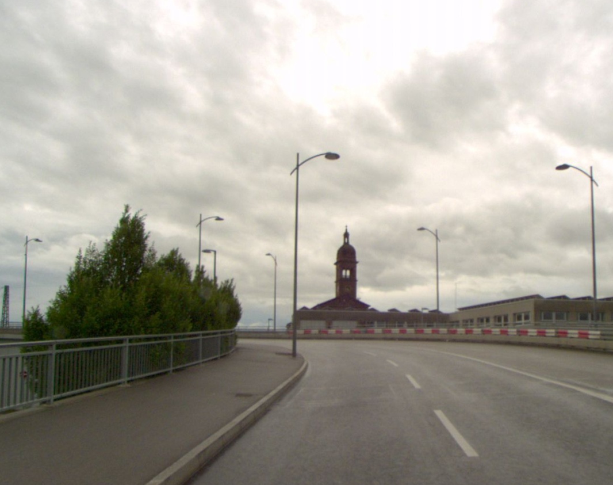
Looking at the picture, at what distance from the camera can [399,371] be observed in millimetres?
15953

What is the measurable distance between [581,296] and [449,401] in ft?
205

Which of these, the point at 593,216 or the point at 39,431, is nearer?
the point at 39,431

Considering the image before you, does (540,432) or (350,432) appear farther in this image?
(350,432)

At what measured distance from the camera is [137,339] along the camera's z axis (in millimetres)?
11910

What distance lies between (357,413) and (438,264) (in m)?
31.9

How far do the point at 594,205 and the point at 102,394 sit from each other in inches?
880

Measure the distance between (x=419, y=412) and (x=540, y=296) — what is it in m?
58.3

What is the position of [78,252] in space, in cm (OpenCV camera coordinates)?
(-533, 31, 1332)

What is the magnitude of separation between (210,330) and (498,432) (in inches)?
495

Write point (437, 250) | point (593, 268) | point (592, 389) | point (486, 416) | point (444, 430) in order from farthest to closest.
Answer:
point (437, 250), point (593, 268), point (592, 389), point (486, 416), point (444, 430)

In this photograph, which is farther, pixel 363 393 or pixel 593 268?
pixel 593 268

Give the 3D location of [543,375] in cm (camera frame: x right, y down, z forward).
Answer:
(645, 354, 1323)

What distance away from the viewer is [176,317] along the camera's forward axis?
1341 cm

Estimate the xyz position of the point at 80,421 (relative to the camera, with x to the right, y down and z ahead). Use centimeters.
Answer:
(-326, 262, 778)

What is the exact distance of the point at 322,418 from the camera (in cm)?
880

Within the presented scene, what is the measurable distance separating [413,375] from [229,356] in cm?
803

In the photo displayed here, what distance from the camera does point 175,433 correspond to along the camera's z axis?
7202 millimetres

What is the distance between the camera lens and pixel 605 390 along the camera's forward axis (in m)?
10.4

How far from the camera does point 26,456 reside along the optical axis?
19.3ft

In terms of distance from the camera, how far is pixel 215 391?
11135 mm

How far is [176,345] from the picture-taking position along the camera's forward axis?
13554 mm

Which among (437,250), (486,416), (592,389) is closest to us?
(486,416)
